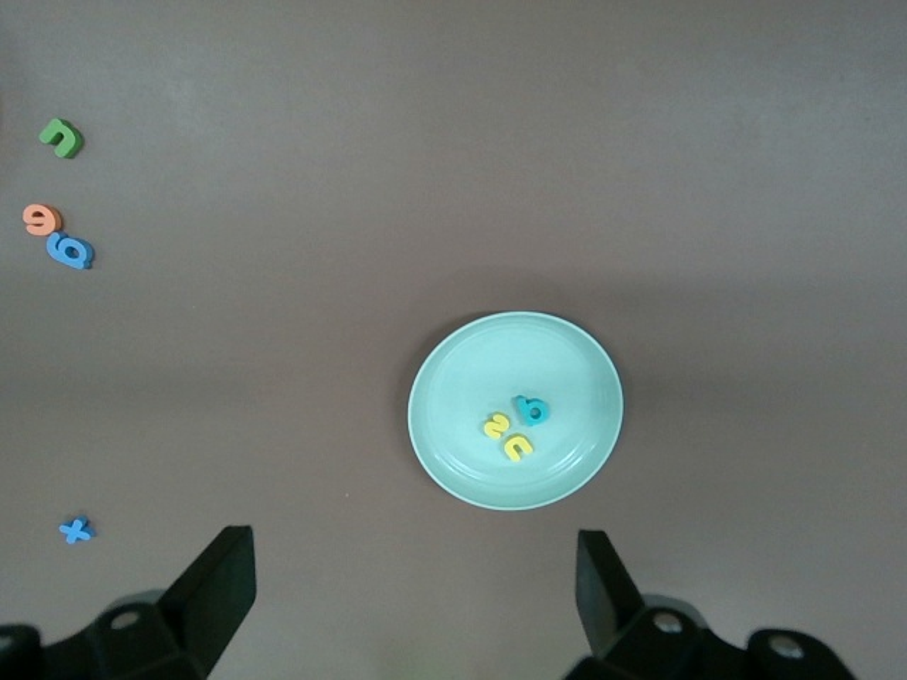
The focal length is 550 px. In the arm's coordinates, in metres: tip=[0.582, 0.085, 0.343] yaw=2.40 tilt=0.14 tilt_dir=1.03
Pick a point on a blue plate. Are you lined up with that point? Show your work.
Blue plate: at (508, 354)
Spot straight below the gripper: (429, 311)
Offset right in the picture ≈ 0.071 m
Offset up in the picture ≈ -0.042 m
Picture right, in the arm's axes = (cos(yaw), sin(yaw)) = (cos(2.40), sin(2.40)) = (-0.737, 0.675)
Picture up, in the arm's axes = (-sin(yaw), cos(yaw)) = (-0.675, -0.737)
Move = offset right * picture right + offset up * picture up = 0.071 * (-0.737, 0.675) + (-0.042) * (-0.675, -0.737) = (-0.024, 0.079) m
New position = tip + move = (0.582, 0.085) + (-0.024, 0.079) = (0.558, 0.164) m
Length of the move = sqrt((-0.024)^2 + 0.079^2) = 0.083 m
Lined up (within 0.02 m)? 0.083 >= 0.02, so no
